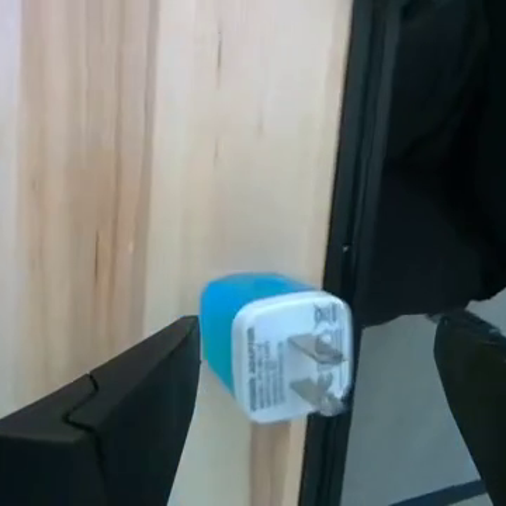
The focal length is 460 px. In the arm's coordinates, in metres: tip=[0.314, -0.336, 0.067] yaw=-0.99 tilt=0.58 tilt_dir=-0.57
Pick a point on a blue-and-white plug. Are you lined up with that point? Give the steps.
Blue-and-white plug: at (273, 349)
Where the gripper would land: (284, 321)
Error right in the image ~ -0.004 m
Error up in the image ~ -0.007 m
Image right, in the arm's axes = (cos(yaw), sin(yaw)) = (cos(-0.99), sin(-0.99)) = (0.549, -0.836)
Image up, in the arm's axes = (-sin(yaw), cos(yaw)) = (0.836, 0.549)
Move = error right * image right + error up * image up = -0.004 * (0.549, -0.836) + (-0.007) * (0.836, 0.549) = (-0.008, 0.000) m
Target = tip + move = (0.314, -0.336) + (-0.008, 0.000) = (0.306, -0.336) m
Length of the move = sqrt((-0.008)**2 + 0.000**2) = 0.008 m
Lined up (within 0.02 m)? 0.008 < 0.02, so yes
